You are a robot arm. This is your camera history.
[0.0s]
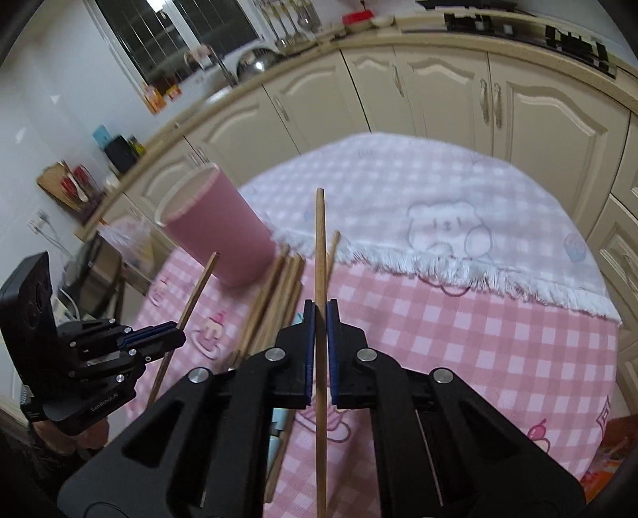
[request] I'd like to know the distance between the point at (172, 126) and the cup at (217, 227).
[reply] Approximately 1557 millimetres.
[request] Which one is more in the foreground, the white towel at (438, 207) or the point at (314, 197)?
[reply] The white towel at (438, 207).
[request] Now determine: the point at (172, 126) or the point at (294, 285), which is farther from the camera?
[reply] The point at (172, 126).
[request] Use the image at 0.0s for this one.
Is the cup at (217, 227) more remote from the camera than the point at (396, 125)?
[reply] No.
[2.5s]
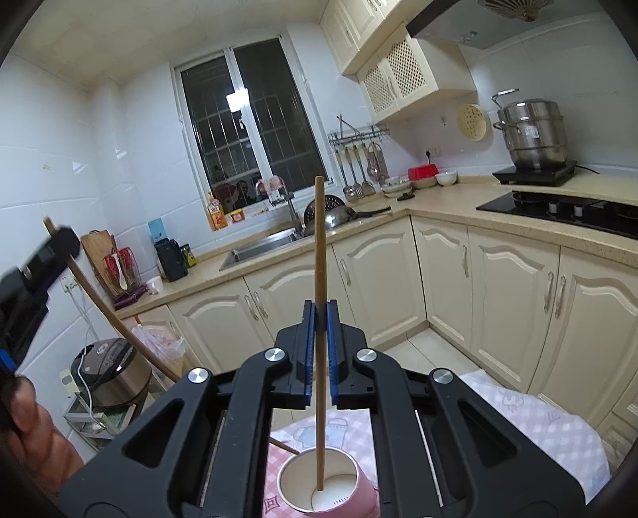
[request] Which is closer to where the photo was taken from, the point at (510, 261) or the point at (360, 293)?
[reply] The point at (510, 261).
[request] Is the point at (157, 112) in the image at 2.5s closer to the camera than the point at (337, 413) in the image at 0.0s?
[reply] No.
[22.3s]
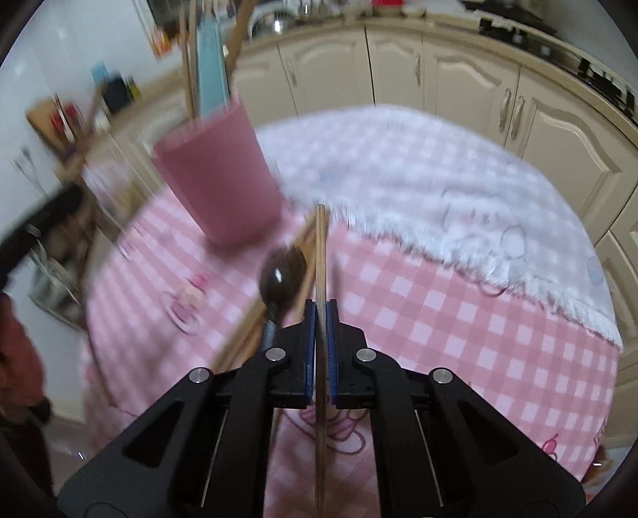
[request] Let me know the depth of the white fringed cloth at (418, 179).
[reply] Approximately 205 millimetres.
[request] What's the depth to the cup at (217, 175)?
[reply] Approximately 151 millimetres.
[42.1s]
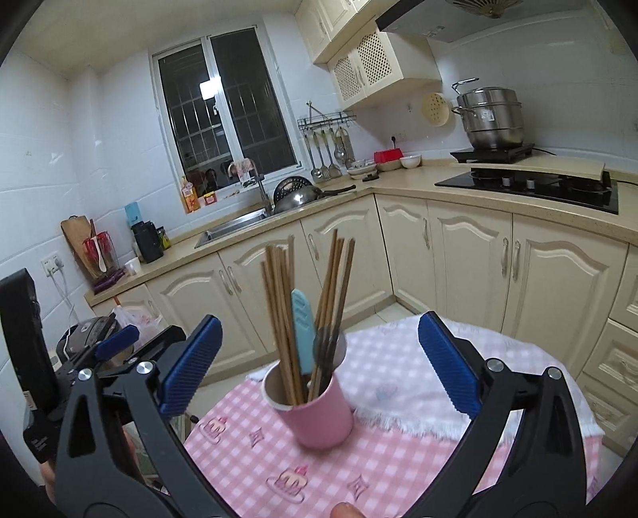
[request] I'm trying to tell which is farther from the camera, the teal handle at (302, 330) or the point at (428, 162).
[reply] The point at (428, 162).
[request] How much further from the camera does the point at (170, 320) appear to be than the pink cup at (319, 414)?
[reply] Approximately 865 millimetres.
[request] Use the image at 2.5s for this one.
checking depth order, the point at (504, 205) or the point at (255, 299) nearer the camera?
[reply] The point at (504, 205).
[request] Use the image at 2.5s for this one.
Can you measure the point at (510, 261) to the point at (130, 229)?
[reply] Approximately 1922 millimetres.
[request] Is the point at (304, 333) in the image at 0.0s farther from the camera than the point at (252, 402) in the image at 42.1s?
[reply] No.
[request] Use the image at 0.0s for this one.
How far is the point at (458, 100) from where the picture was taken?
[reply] Approximately 592 millimetres.
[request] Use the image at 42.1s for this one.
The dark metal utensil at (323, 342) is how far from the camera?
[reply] Approximately 231 millimetres.
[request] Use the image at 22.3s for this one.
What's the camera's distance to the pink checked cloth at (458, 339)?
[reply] Approximately 127 millimetres.
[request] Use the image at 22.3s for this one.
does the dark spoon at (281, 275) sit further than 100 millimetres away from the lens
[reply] Yes.
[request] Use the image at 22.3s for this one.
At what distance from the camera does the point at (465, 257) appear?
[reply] Approximately 150 millimetres.
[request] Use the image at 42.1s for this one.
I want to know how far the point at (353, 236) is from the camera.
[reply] Approximately 1314 millimetres.
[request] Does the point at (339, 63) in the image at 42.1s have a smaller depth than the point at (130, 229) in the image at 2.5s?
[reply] No.
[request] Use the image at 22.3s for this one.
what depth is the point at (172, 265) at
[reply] Approximately 211 millimetres.
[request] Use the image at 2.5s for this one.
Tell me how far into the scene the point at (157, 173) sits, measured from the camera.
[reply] Approximately 1335 millimetres.
